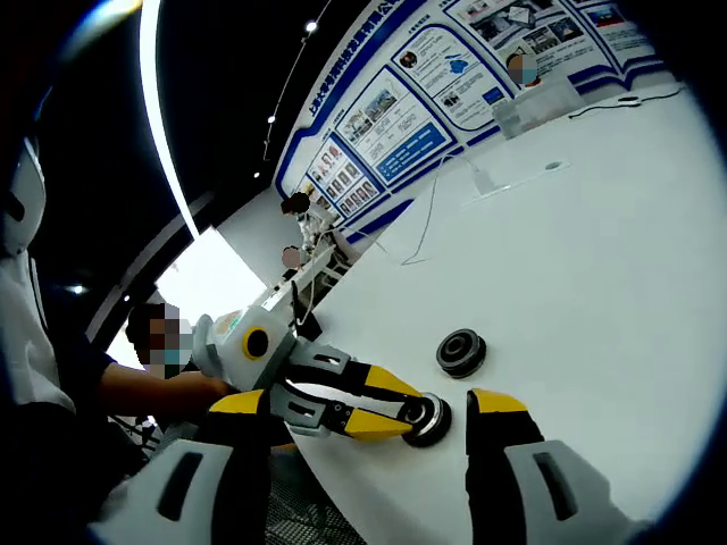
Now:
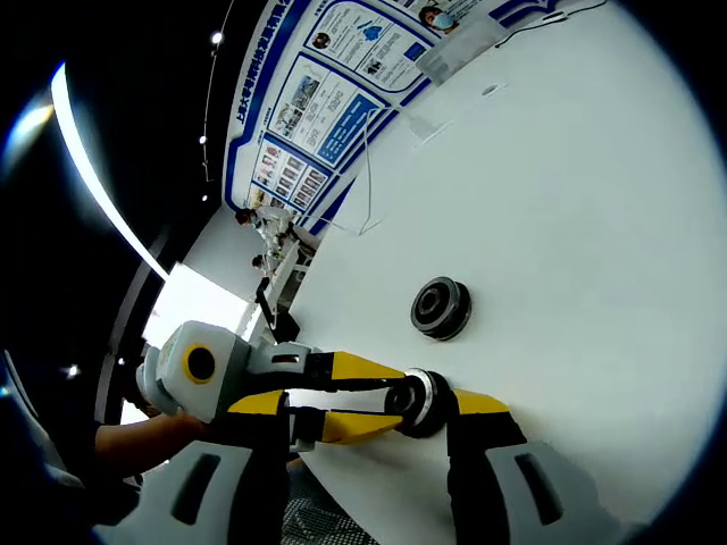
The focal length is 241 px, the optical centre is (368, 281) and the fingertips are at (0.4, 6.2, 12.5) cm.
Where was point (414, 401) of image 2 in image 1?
[423, 416]
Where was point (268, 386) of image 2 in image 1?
[302, 377]
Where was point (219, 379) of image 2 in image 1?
[266, 360]
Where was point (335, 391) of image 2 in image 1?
[360, 395]
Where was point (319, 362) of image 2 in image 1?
[356, 369]
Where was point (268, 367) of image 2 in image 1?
[308, 361]
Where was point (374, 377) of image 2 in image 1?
[398, 391]
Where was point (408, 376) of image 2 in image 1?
[423, 397]
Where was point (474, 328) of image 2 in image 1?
[482, 375]
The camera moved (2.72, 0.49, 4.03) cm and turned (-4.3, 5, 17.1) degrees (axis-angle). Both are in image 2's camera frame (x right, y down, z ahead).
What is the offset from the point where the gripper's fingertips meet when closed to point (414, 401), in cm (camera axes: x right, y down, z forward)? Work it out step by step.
In image 1: (423, 416)
Lens distortion: too large to triangulate
Depth ≈ 12.2 cm
Right of the camera ≈ 2.6 cm
Down from the camera ≈ 6.8 cm
Offset = (right, down, depth) - fingertips = (2.6, 6.8, 12.2) - (0.4, 6.2, 12.5) = (2.2, 0.6, -0.3) cm
Between the fingers? maybe
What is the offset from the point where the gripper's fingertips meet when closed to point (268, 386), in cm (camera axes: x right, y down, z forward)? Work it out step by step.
In image 1: (302, 377)
Lens distortion: too large to triangulate
Depth ≈ 15.9 cm
Right of the camera ≈ -7.5 cm
Down from the camera ≈ 8.0 cm
Offset = (right, down, depth) - fingertips = (-7.5, 8.0, 15.9) - (0.4, 6.2, 12.5) = (-7.9, 1.8, 3.4) cm
Between the fingers? no
